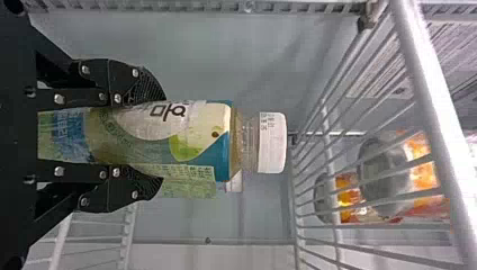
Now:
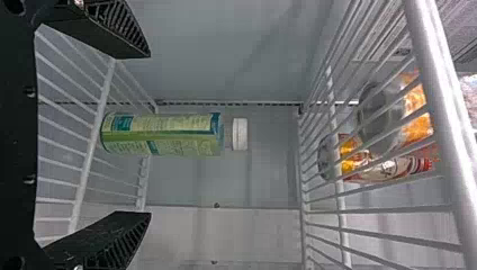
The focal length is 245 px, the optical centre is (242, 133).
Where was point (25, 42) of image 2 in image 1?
on the gripper
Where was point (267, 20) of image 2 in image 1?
[262, 62]
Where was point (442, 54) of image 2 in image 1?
[456, 139]
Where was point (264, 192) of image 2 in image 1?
[258, 226]
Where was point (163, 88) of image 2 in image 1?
hidden
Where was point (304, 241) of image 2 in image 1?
out of view
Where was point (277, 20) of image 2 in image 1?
[273, 62]
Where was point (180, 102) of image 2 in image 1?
hidden
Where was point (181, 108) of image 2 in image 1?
hidden
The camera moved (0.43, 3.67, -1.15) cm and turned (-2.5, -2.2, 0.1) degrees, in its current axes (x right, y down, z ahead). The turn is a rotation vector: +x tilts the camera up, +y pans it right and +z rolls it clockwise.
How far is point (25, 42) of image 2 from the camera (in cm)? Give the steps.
In image 1: it moves with the camera, so can't triangulate
Depth ≈ 7.5 cm
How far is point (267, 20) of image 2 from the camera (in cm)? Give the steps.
In image 1: (262, 62)
Lens distortion: small
With the camera's turn undone = (262, 62) rotated by (2.5, 2.2, -0.1) degrees = (272, 50)
Disparity in y = 50 - 20 = 30 px
Pixels from centre = 50 - 133 = -83 px
Depth = (focal length · move down - pixels from centre · move ahead) / disparity = (245 · 3.67 - (-83) · (-1.15)) / 30 = (899.15 - 95.45) / 30 = 803.7 / 30 = 26.8 cm
